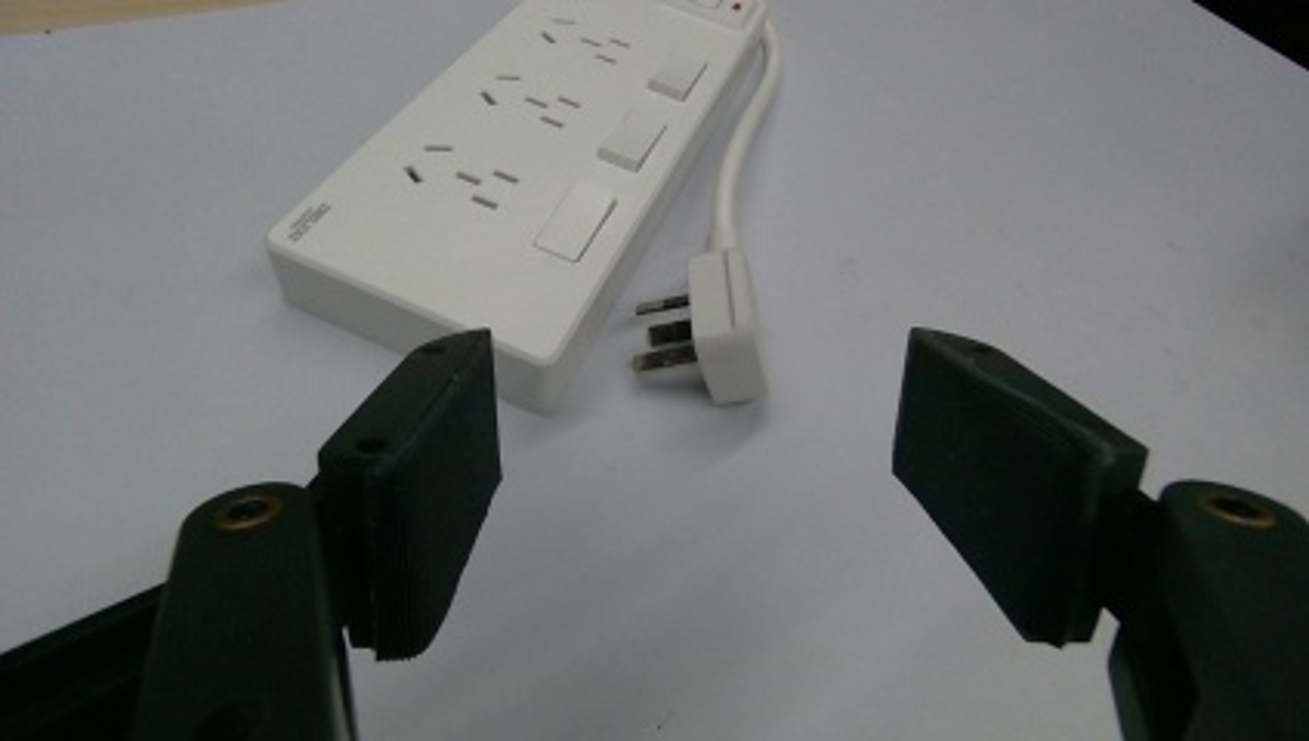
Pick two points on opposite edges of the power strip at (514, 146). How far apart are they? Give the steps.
Actual size ≈ 9.0 cm
Edges: (419, 93), (654, 224)
Size in pixels = sqrt((654 - 419)^2 + (224 - 93)^2) = 269 px
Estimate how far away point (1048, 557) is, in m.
0.076
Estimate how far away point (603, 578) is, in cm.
16.3
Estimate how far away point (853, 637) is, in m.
0.164
